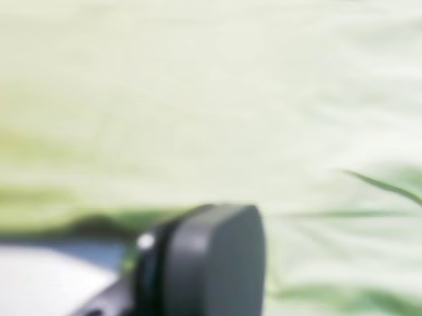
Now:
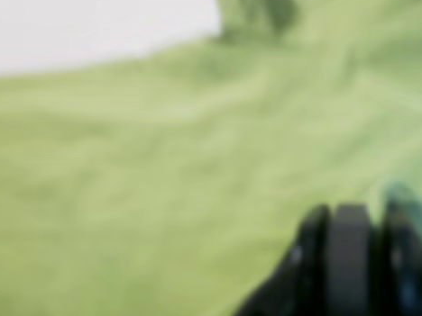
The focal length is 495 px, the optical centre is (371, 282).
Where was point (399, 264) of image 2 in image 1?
on the gripper
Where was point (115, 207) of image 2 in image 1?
out of view
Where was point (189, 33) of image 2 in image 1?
out of view
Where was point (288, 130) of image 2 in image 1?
out of view
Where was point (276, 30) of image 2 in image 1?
out of view
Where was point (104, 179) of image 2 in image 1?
out of view
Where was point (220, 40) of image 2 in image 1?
out of view
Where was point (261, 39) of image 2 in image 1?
out of view
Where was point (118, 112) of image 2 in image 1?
out of view
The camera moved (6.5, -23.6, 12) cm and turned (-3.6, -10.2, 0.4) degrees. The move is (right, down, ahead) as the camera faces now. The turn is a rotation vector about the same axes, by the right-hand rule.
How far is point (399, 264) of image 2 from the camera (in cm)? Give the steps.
Match in image 1: it moves with the camera, so can't triangulate
Depth ≈ 9.6 cm
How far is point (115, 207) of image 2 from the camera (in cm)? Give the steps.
Match in image 1: out of view, so can't triangulate
Depth ≈ 25.4 cm
